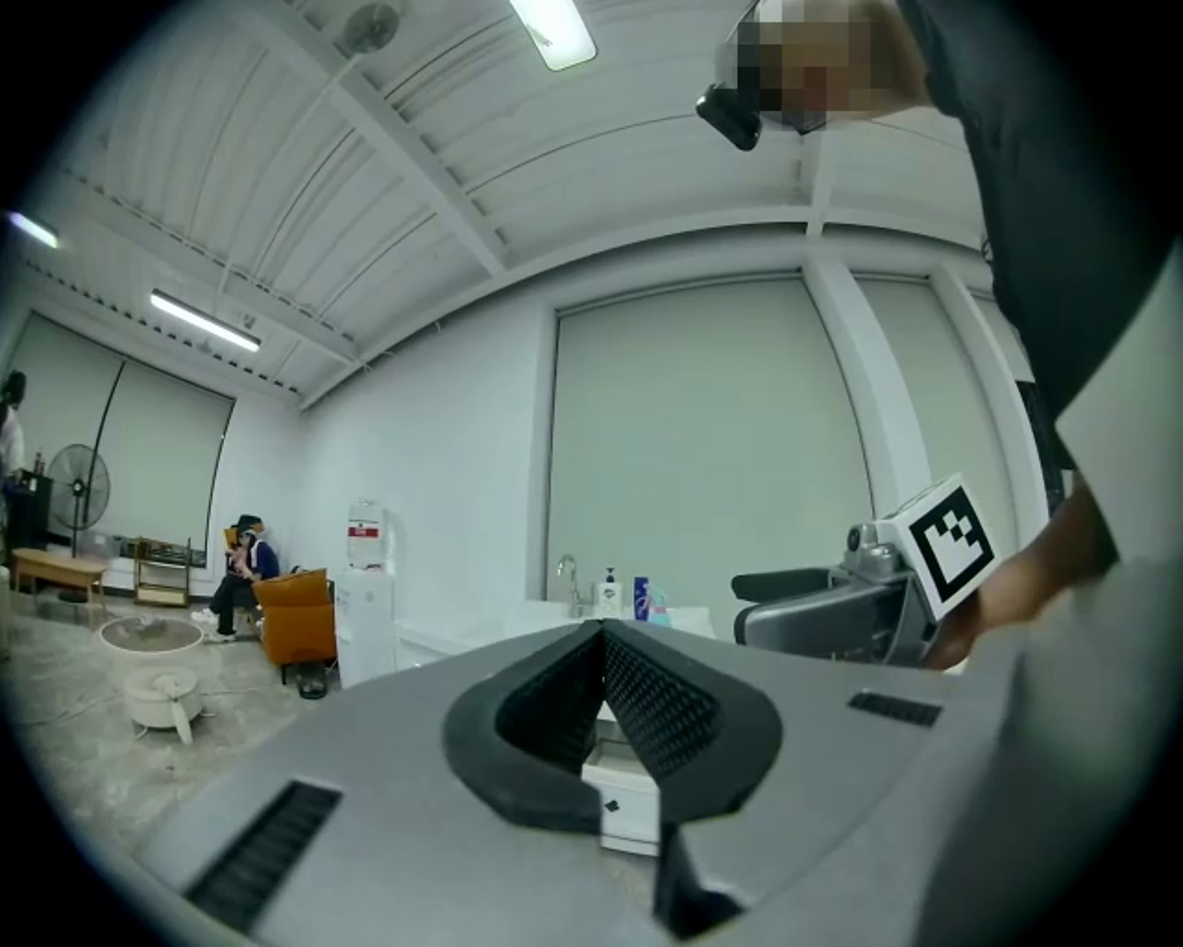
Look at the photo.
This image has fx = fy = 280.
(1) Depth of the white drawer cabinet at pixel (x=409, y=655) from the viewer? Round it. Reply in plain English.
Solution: I'd say 28 inches.
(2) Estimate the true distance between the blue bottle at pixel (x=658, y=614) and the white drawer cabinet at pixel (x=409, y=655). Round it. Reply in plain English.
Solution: About 31 inches apart.
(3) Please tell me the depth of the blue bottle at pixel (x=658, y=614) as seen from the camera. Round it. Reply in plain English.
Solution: Somewhere near 26 inches.
